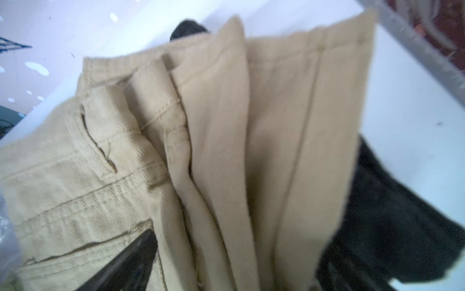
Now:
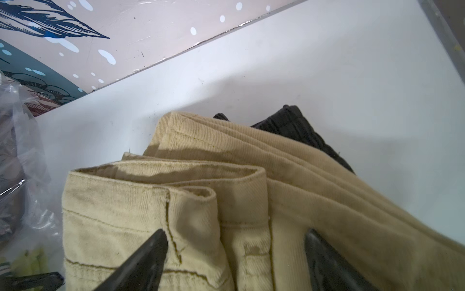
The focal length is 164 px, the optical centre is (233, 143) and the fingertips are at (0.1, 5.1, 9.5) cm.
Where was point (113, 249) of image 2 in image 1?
[52, 187]
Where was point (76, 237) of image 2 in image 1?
[17, 196]
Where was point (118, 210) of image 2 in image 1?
[43, 144]
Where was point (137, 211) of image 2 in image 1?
[59, 135]
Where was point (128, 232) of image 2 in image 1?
[59, 161]
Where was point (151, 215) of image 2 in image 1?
[71, 130]
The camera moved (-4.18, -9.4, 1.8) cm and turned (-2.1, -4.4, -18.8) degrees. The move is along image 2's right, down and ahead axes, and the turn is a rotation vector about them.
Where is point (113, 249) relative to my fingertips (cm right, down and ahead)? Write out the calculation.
In image 1: (52, 187)
Lens distortion: small
Without the rotation = (52, 187) rotated by (2.1, 4.4, 18.8) degrees = (75, 124)
Shift in y = 124 - 249 = -125 px
Pixels from centre = 124 - 143 = -19 px
Depth = (focal length * move down - pixels from centre * move ahead) / shift = (164 * (-9.4) - (-19) * 1.8) / (-125) = (-1541.6 - (-34.2)) / (-125) = -1507.4 / (-125) = 12.1 cm
Right of the camera ~ -8.9 cm
Down from the camera ~ 7.3 cm
Offset = (right, down, depth) - fingertips = (-8.9, 7.3, 12.1) - (0.1, 5.1, 9.5) = (-9.0, 2.2, 2.6) cm
Between the fingers? no
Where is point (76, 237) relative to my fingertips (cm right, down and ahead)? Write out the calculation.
In image 1: (17, 196)
Lens distortion: small
Without the rotation = (17, 196) rotated by (2.1, 4.4, 18.8) degrees = (45, 122)
Shift in y = 122 - 237 = -115 px
Pixels from centre = 122 - 143 = -21 px
Depth = (focal length * move down - pixels from centre * move ahead) / shift = (164 * (-9.4) - (-21) * 1.8) / (-115) = (-1541.6 - (-37.8)) / (-115) = -1503.8 / (-115) = 13.1 cm
Right of the camera ~ -12.6 cm
Down from the camera ~ 7.1 cm
Offset = (right, down, depth) - fingertips = (-12.6, 7.1, 13.1) - (0.1, 5.1, 9.5) = (-12.7, 2.0, 3.6) cm
Between the fingers? no
